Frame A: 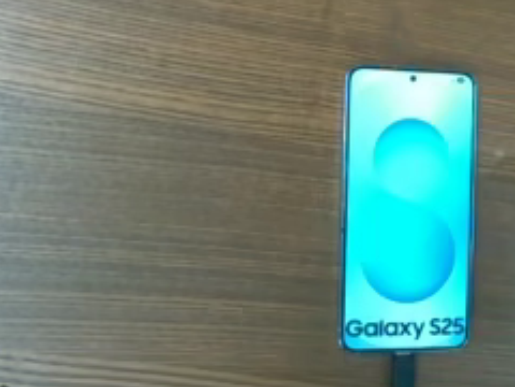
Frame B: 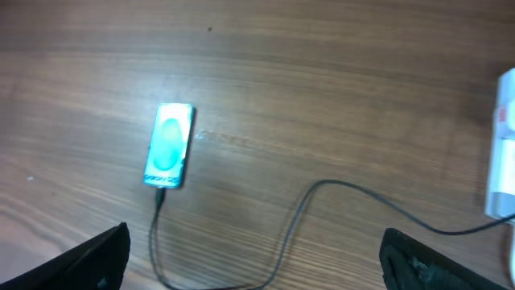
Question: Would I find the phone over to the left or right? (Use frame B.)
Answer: Left.

